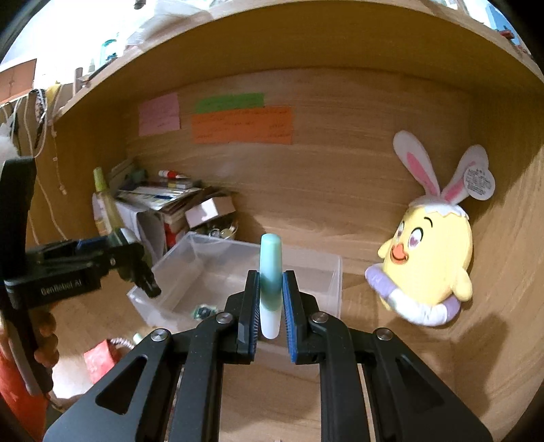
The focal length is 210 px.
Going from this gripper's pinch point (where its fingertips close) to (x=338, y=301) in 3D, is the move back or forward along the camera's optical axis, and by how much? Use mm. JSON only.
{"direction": "forward", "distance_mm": 93}

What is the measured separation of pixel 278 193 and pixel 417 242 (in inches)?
10.12

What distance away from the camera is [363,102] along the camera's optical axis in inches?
10.27

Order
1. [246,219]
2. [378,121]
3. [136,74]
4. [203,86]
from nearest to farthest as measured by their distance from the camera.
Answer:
1. [136,74]
2. [378,121]
3. [203,86]
4. [246,219]

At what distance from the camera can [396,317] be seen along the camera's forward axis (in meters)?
0.265

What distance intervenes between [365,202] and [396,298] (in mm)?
183

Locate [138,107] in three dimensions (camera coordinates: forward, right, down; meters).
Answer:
(0.397, -0.332, -0.304)

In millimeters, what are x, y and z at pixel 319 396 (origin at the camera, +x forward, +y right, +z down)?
(181, 60, 200)

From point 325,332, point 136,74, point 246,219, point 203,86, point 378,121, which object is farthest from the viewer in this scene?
point 246,219

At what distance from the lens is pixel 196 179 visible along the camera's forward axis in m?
0.439

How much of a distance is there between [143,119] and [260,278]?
1.708ft

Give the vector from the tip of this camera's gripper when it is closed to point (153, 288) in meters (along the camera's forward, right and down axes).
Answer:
(0.031, -0.103, 0.019)

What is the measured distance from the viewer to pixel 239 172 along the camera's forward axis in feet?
1.309

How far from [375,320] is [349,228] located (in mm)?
176

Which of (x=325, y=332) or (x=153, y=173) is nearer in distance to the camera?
(x=325, y=332)

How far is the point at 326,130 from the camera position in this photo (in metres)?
0.306

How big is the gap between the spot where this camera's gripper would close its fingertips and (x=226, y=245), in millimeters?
222

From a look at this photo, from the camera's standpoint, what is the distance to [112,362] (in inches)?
6.79

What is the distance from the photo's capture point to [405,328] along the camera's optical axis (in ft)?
0.800

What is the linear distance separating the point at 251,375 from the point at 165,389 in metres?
0.211

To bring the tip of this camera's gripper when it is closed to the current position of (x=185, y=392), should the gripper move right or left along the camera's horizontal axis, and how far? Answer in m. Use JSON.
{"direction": "left", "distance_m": 0.024}

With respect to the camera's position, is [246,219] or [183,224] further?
[246,219]

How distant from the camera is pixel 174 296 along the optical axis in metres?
0.308

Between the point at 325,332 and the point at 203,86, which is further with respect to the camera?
the point at 203,86

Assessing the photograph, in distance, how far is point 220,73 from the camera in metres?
0.285

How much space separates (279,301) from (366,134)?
29.4 centimetres

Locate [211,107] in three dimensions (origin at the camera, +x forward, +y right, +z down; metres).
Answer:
(0.349, -0.109, -0.229)
